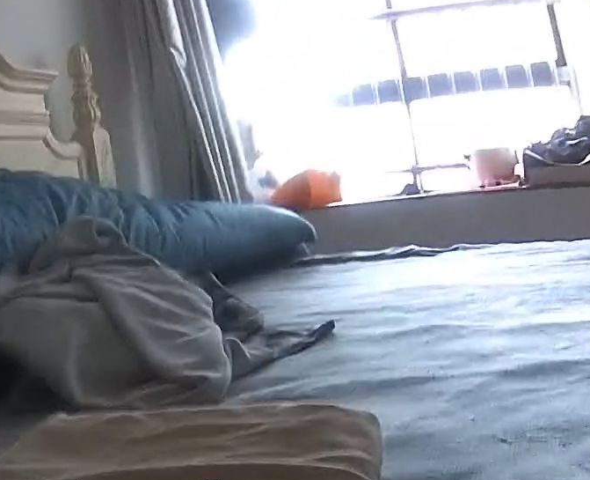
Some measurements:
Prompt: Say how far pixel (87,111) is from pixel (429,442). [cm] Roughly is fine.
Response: About 177 centimetres apart.

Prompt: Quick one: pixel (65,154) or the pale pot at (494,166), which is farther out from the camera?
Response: That would be the pale pot at (494,166).

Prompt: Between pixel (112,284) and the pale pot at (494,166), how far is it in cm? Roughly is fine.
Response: About 198 centimetres apart.

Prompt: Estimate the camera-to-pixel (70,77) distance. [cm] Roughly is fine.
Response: It's 193 centimetres away.

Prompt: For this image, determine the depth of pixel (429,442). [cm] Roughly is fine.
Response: Somewhere near 40 centimetres.

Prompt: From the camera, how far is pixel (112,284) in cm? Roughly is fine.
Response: Somewhere near 75 centimetres.

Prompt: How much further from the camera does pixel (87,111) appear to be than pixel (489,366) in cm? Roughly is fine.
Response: 138 centimetres behind.

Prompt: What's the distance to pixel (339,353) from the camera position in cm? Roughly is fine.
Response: Around 66 centimetres.

